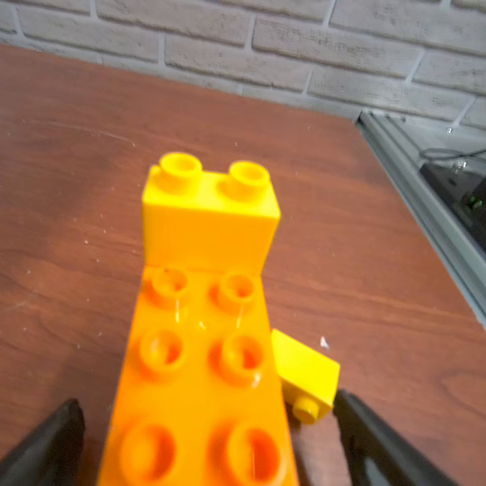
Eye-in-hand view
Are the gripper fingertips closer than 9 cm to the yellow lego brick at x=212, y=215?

Yes

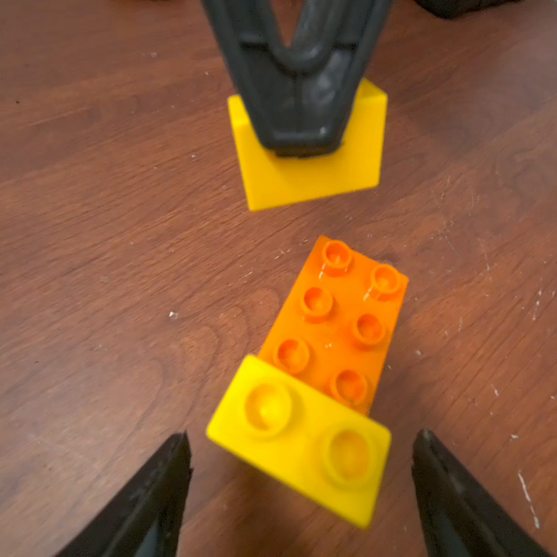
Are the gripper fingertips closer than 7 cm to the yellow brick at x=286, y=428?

Yes

